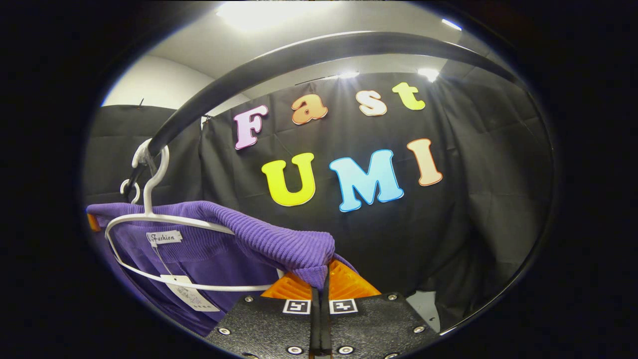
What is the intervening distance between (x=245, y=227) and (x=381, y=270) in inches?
38.75

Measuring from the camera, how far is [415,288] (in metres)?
0.804

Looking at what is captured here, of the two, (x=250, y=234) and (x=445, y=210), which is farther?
(x=445, y=210)

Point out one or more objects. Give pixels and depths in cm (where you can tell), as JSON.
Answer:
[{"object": "rail", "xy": [299, 55]}, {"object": "sweater", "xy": [239, 234], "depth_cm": 10.7}, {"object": "paper tag", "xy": [192, 296]}]

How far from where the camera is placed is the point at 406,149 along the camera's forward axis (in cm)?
79.4

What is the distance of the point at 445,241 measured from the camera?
0.754m

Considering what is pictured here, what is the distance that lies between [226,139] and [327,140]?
738mm

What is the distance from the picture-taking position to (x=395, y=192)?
0.793 m

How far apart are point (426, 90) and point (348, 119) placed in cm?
70.2

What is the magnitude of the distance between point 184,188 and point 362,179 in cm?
118.3

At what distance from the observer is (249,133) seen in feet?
3.128

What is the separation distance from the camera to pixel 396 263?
787mm

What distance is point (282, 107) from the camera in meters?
0.942

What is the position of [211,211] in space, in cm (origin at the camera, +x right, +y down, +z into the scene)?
(-10.2, 3.0, 12.3)

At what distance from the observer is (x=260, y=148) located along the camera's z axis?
0.929 metres

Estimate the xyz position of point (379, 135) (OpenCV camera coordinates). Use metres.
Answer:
(0.336, -0.305, 0.825)

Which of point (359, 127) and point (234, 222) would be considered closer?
point (234, 222)
